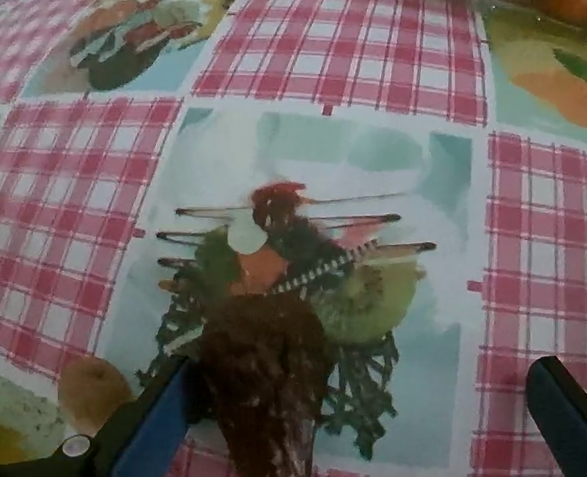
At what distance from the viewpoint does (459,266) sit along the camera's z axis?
124 millimetres

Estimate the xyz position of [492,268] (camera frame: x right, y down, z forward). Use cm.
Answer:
(6.4, 1.0, 12.2)

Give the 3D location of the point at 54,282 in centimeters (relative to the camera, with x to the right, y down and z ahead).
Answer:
(-9.3, 1.6, 13.9)

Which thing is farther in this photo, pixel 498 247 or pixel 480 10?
pixel 480 10

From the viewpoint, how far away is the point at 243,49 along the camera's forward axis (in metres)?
0.17

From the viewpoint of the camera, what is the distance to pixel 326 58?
16.6 centimetres

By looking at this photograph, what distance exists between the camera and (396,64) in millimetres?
159

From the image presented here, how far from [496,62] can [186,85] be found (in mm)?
139

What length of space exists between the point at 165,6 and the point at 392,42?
13.5 cm

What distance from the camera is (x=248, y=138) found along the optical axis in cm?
15.2

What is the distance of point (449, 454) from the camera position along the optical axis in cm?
10.0

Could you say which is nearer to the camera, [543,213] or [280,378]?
[280,378]

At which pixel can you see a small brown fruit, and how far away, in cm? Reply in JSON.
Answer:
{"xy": [95, 392], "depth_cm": 10.5}

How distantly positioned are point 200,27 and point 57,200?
0.11m

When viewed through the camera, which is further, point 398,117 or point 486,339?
point 398,117

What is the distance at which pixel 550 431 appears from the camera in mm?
81

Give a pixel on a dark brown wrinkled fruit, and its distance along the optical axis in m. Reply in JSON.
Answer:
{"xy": [266, 395], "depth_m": 0.090}

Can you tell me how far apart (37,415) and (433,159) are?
0.564ft

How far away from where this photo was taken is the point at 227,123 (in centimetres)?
15.7
